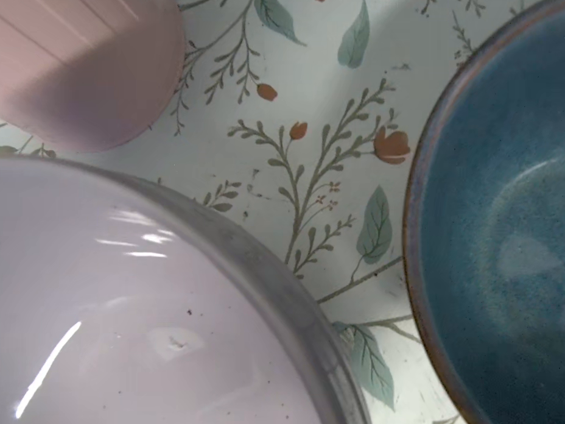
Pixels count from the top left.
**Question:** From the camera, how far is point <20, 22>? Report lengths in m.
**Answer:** 0.151 metres from the camera.

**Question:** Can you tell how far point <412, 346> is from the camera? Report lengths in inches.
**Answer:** That's 6.3 inches.

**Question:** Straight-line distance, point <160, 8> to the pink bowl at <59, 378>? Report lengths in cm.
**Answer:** I'd say 14.3 centimetres.

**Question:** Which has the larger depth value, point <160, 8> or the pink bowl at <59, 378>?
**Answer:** Point <160, 8> is further.

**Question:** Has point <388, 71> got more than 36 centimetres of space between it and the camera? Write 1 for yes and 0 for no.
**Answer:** 0

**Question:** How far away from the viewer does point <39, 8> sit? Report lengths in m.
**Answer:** 0.152 metres or so.

